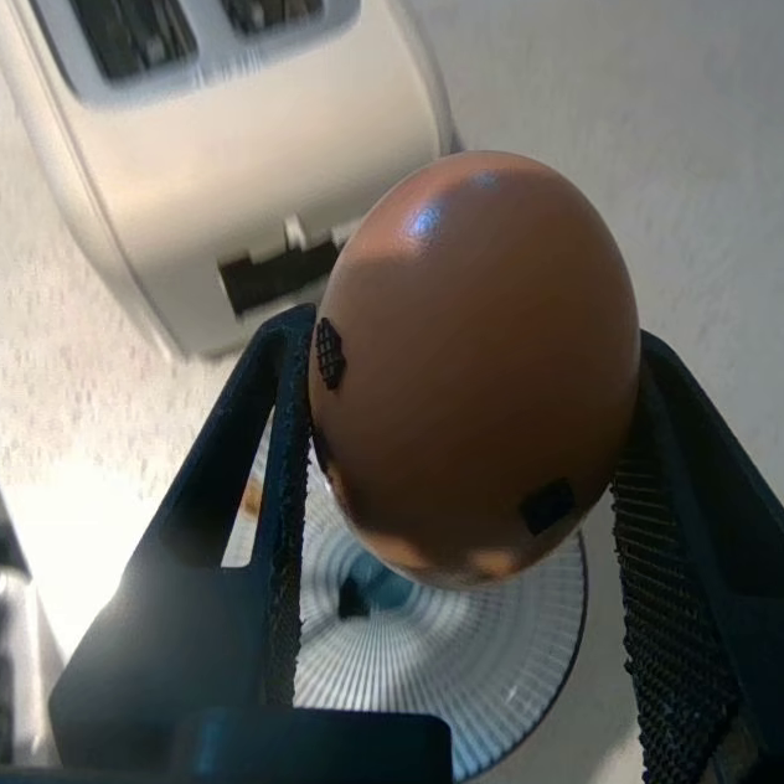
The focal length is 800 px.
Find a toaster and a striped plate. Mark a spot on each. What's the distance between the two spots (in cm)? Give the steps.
Toaster: pixel (207, 93), depth: about 23.7 cm
Striped plate: pixel (432, 651), depth: about 37.8 cm
Gap across the image: about 22.6 cm
Depth gap = 37.8 - 23.7 = 14.1 cm
Distance = sqrt(gap across the image^2 + depth gap^2) = sqrt(22.6^2 + 14.1^2) = 26.6 cm
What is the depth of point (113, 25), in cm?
23.9
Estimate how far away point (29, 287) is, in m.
0.384
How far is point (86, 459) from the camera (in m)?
0.377
